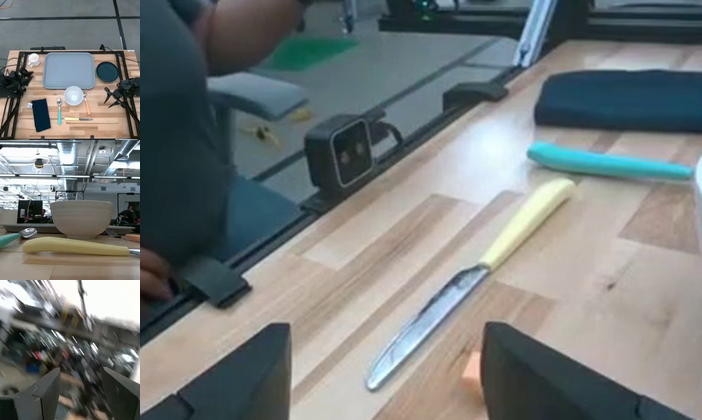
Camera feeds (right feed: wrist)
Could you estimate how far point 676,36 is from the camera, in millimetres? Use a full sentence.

Point 676,36 is at a depth of 692 mm.

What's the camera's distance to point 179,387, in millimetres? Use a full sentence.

The estimated depth of point 179,387 from the camera is 275 mm.

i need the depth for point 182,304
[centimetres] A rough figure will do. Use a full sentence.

Relative to the camera, point 182,304 sits at a depth of 33 cm.

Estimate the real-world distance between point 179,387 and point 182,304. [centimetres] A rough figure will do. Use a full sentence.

Point 182,304 lies at a distance from point 179,387 of about 7 cm.

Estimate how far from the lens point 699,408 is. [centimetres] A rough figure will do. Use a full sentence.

The distance from the camera to point 699,408 is 26 cm.

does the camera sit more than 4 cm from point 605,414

yep

